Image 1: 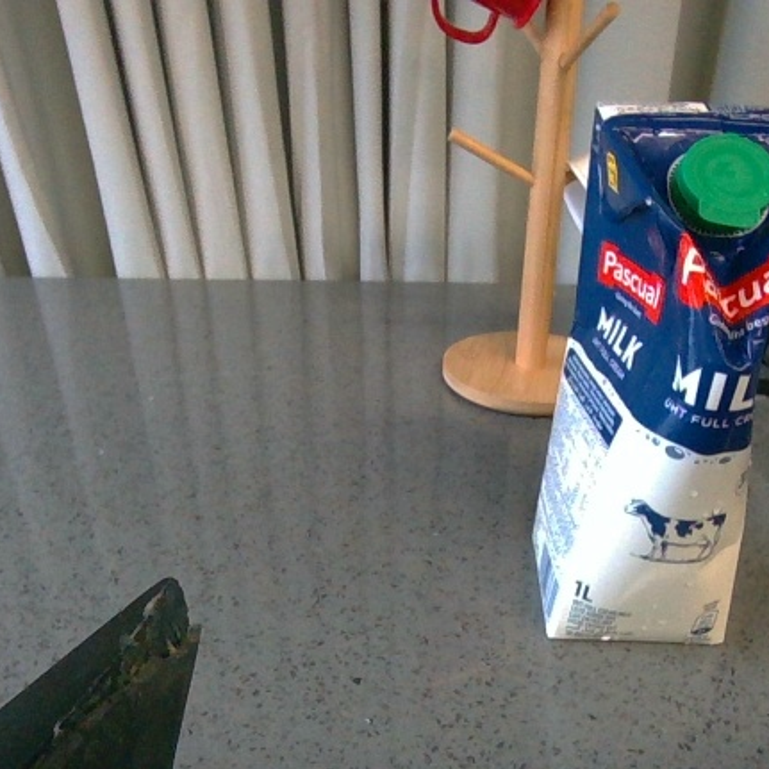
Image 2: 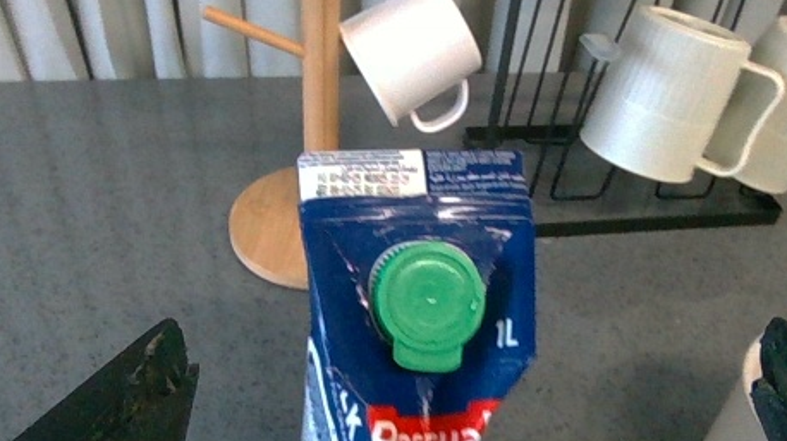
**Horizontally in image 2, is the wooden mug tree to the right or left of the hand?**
left

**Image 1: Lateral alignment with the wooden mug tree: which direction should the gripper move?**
right

